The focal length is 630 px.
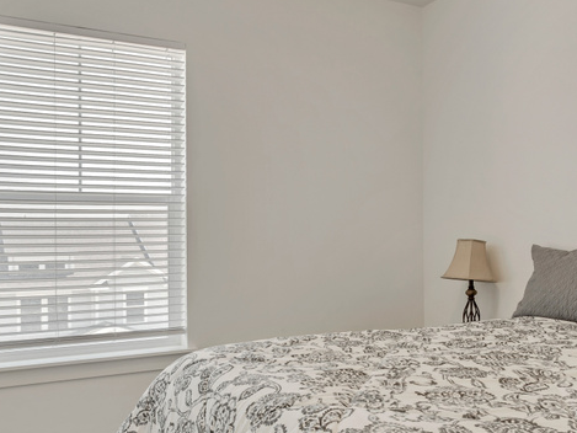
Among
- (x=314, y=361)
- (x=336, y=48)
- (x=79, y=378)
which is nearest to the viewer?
(x=314, y=361)

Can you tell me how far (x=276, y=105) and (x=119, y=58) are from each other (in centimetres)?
90

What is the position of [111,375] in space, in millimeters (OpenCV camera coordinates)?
(-896, 812, 3171)

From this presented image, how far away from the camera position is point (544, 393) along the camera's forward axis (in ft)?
5.02

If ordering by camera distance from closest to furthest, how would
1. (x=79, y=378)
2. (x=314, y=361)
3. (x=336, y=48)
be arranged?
(x=314, y=361), (x=79, y=378), (x=336, y=48)

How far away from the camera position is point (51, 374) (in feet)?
9.97

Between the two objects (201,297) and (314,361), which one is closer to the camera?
(314,361)

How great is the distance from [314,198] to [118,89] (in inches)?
49.7

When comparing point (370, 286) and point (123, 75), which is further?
point (370, 286)

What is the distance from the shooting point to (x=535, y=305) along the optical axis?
281 cm

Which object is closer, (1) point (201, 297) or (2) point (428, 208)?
(1) point (201, 297)

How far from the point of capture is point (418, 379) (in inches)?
66.3

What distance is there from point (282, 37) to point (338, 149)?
2.41 feet

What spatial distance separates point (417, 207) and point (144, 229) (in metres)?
1.80

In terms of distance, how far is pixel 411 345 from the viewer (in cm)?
217

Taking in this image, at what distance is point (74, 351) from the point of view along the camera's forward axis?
10.4 feet

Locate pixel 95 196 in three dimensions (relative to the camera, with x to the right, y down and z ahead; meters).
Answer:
(-0.98, -0.10, 3.22)

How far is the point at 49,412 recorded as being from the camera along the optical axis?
9.97 ft

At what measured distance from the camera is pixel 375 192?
3982 millimetres

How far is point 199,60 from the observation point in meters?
3.47

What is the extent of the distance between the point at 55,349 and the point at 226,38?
189 centimetres

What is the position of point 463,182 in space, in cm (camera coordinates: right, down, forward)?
(106, -20, 379)

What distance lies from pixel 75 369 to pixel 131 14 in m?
1.82
